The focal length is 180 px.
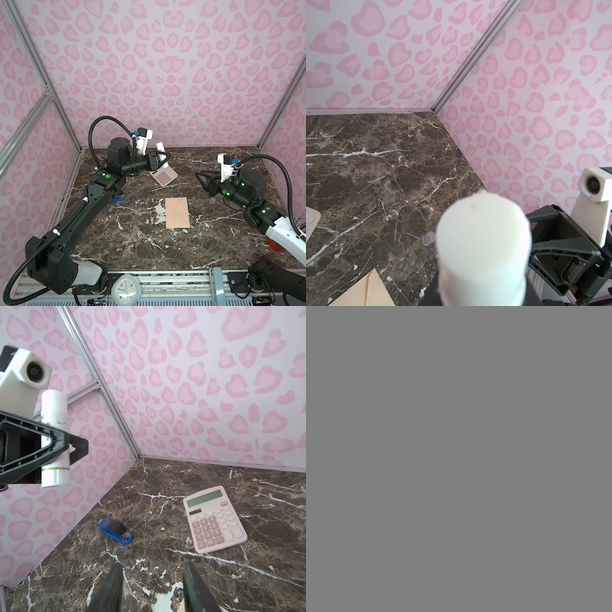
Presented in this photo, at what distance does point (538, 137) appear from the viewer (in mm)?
677

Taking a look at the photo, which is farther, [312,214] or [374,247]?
[374,247]

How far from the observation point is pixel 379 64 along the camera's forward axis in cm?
53.3

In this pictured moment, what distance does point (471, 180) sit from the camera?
73.9cm

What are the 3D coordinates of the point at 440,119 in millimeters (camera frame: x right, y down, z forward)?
(-86, -156, 911)

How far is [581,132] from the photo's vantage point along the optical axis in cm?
59.6

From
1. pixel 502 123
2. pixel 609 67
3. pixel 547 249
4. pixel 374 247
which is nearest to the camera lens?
pixel 547 249

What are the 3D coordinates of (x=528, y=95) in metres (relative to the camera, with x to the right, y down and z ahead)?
(0.267, -0.204, 0.668)

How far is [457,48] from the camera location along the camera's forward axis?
0.665 metres

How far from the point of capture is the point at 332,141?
48.5 centimetres

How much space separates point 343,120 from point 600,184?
596 mm

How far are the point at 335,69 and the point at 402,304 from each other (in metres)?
0.547

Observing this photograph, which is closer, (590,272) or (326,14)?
(590,272)

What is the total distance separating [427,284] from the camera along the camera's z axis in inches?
3.03

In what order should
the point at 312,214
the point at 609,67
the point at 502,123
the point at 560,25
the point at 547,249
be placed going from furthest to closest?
the point at 502,123, the point at 560,25, the point at 609,67, the point at 312,214, the point at 547,249

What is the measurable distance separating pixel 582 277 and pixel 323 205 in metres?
0.459

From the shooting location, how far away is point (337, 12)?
38.6 cm

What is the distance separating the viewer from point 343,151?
48.5cm

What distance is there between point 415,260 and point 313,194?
0.814 ft

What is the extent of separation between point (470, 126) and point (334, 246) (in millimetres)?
607

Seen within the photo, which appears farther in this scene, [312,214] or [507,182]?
[507,182]

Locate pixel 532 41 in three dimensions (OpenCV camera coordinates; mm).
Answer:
(267, -372, 623)

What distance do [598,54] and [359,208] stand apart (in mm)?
782
